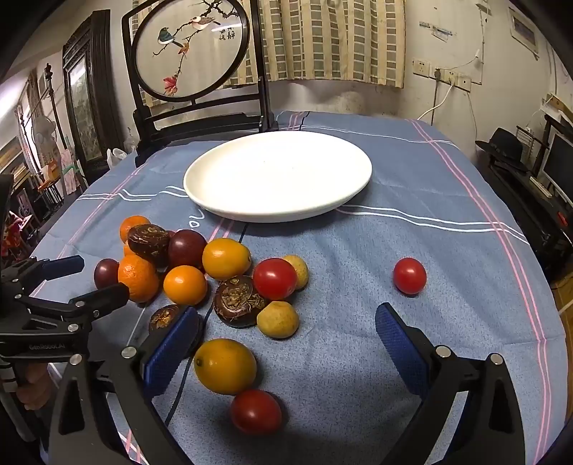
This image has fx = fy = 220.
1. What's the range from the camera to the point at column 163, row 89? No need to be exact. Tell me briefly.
Looks like 369 mm.
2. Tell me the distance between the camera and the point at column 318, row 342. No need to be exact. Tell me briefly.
Somewhere near 145 mm.
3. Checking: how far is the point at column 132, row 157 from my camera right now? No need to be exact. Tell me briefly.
Somewhere near 498 mm.
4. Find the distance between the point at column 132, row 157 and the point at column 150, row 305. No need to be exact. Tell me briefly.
I'd say 561 mm.
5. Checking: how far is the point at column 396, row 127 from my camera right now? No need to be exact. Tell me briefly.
It's roughly 478 mm from the lens.
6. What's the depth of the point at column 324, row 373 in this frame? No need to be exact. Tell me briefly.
Maybe 128 mm.
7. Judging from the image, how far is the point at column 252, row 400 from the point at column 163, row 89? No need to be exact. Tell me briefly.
I'd say 598 mm.
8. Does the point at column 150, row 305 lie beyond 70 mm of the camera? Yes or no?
Yes.
